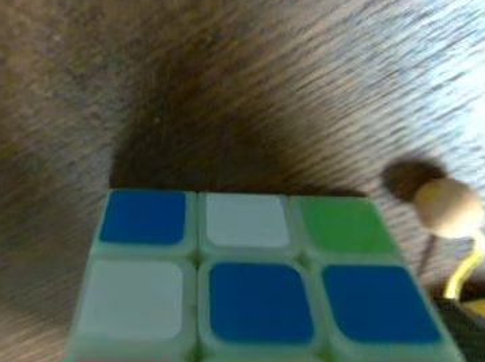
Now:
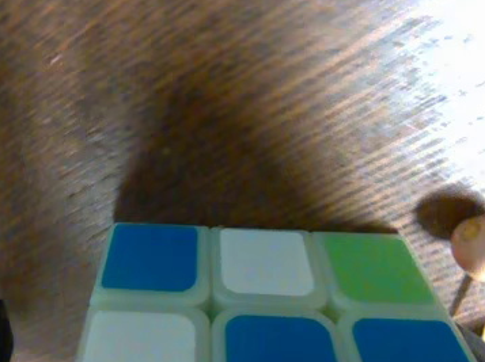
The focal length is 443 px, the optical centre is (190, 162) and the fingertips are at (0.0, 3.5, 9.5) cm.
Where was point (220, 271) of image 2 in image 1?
[205, 228]
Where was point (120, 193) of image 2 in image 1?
[115, 161]
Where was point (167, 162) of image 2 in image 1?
[157, 131]
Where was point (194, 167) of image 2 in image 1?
[182, 135]
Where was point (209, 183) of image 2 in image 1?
[195, 150]
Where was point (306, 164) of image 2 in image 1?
[282, 132]
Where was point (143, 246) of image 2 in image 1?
[136, 208]
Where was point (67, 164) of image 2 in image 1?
[67, 135]
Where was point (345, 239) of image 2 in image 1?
[319, 201]
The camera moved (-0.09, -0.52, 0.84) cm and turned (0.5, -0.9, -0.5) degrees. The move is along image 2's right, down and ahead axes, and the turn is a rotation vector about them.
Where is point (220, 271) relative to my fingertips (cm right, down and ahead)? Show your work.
Match in image 1: (205, 228)
Lens distortion: small
Without the rotation = (205, 228) rotated by (-0.5, 0.9, 0.5) degrees = (211, 232)
Shift in y = 232 − 271 = -39 px
Pixels from centre = 232 − 162 = 70 px
Depth = (focal length × move down − pixels from centre × move ahead) / shift = (443 × (-0.52) − 70 × 0.84) / (-39) = (-230.36 − 58.8) / (-39) = -289.16 / (-39) = 7.4 cm
Right of the camera = (x − centre x) × depth / focal length = (220 − 190) × 7.4 / 443 = 0.5 cm
Down from the camera = (y − centre y) × depth / focal length = (271 − 162) × 7.4 / 443 = 1.8 cm
Offset = (right, down, depth) − fingertips = (0.5, 1.8, 7.4) − (0.0, 3.5, 9.5) = (0.5, -1.7, -2.1) cm
Is that point where the fingertips would close? no
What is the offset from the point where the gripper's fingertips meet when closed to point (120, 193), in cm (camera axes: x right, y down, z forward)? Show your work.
Match in image 1: (115, 161)
Lens distortion: small
Without the rotation = (115, 161) rotated by (-0.5, 0.9, 0.5) degrees = (122, 164)
Shift in y = 164 − 193 = -29 px
Pixels from centre = 164 − 162 = 2 px
Depth = (focal length × move down − pixels from centre × move ahead) / shift = (443 × (-0.52) − 2 × 0.84) / (-29) = (-230.36 − 1.68) / (-29) = -232.04 / (-29) = 8.0 cm
Right of the camera = (x − centre x) × depth / focal length = (120 − 190) × 8.0 / 443 = -1.3 cm
Down from the camera = (y − centre y) × depth / focal length = (193 − 162) × 8.0 / 443 = 0.6 cm
Offset = (right, down, depth) − fingertips = (-1.3, 0.6, 8.0) − (0.0, 3.5, 9.5) = (-1.3, -2.9, -1.5) cm
Is that point where the fingertips would close? no
